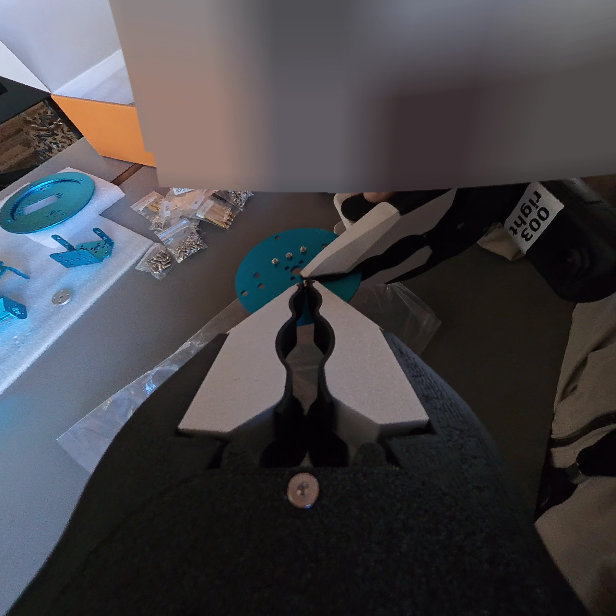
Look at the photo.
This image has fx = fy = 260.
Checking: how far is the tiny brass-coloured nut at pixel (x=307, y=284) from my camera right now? Approx. 5.4 inches.
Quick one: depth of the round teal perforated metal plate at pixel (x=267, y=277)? Approx. 6.5 inches.
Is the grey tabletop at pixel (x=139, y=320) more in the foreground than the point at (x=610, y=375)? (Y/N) N.
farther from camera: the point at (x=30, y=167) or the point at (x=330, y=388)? The point at (x=30, y=167).
